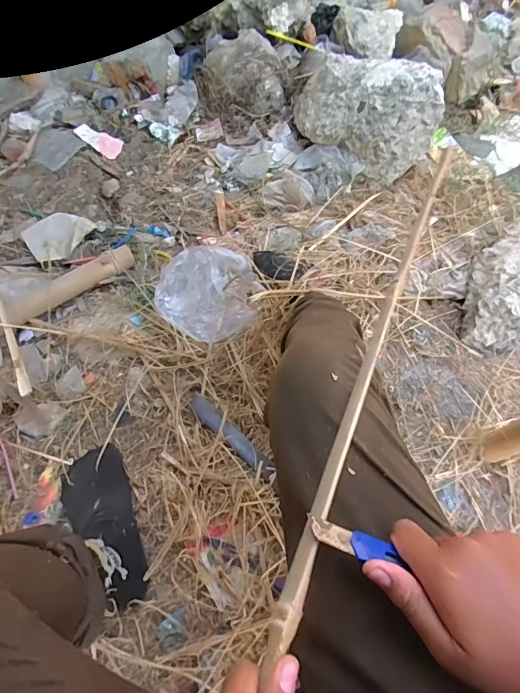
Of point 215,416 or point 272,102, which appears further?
point 272,102

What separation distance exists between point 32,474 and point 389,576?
2.078ft

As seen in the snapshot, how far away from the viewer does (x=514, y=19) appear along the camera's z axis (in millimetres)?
1297

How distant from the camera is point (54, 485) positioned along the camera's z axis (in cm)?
68.5

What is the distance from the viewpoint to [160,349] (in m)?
0.788

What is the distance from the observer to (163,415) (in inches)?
29.34

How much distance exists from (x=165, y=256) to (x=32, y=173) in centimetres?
44.1

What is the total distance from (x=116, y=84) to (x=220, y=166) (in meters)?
0.442

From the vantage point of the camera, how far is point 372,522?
0.325m

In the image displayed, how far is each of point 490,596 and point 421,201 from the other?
951 millimetres

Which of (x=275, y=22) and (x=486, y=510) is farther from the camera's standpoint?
(x=275, y=22)

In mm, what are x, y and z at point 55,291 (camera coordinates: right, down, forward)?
(-421, -114, 842)

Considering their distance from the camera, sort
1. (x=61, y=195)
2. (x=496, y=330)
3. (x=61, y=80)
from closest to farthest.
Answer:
(x=496, y=330) < (x=61, y=195) < (x=61, y=80)

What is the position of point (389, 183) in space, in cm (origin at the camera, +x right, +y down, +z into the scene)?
(33.1, -41.6, 104.7)

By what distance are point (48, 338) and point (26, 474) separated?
268 mm

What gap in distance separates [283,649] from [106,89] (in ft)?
4.405

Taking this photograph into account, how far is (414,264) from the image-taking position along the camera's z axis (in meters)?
0.905

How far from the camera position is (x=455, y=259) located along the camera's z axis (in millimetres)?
915

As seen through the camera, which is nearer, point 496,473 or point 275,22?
point 496,473

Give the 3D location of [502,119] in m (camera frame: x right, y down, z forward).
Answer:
(0.658, -0.615, 1.110)

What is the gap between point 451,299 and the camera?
0.894 m

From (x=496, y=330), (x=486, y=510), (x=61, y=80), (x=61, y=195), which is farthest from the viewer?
(x=61, y=80)

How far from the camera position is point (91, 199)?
3.316 feet
